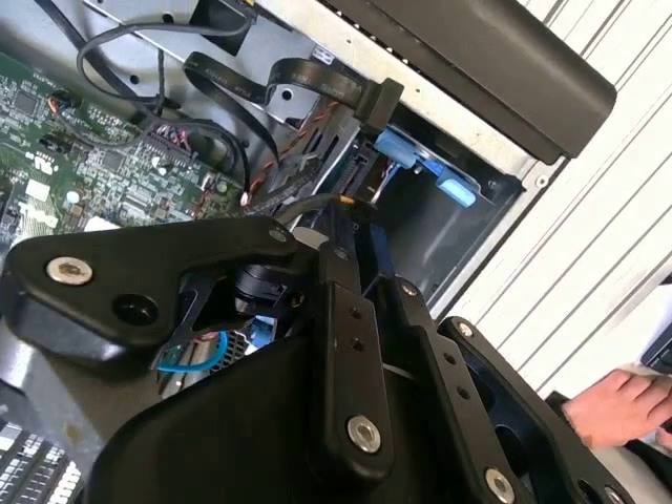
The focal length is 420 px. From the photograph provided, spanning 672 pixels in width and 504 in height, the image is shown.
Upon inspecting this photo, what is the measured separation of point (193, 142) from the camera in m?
0.286

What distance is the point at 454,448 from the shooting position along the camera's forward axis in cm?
7.1

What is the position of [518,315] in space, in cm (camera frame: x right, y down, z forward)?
(17.4, 6.2, 39.3)

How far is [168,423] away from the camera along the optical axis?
0.061 m

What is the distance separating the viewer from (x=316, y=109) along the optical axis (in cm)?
20.8

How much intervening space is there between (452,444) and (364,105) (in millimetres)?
87

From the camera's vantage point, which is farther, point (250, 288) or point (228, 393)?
point (250, 288)

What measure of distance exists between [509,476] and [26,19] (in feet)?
1.128

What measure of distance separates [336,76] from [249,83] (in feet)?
0.183

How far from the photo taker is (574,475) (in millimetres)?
79

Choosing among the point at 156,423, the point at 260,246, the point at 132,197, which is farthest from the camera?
the point at 132,197

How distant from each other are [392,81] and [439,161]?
66mm

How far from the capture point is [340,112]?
7.56 inches

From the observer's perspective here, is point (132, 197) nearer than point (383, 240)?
No

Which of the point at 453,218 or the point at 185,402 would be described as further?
the point at 453,218

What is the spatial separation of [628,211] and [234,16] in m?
0.352

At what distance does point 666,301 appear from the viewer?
51.0 centimetres

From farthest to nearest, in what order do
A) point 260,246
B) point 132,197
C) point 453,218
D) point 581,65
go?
point 132,197
point 453,218
point 581,65
point 260,246

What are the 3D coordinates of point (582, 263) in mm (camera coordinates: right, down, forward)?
(225, 12, 375)

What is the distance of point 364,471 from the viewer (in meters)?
0.061

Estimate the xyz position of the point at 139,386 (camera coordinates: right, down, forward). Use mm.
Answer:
(-32, 23, 68)

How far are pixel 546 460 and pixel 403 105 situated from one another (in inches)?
4.75

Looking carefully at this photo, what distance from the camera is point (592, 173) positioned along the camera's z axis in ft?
1.112
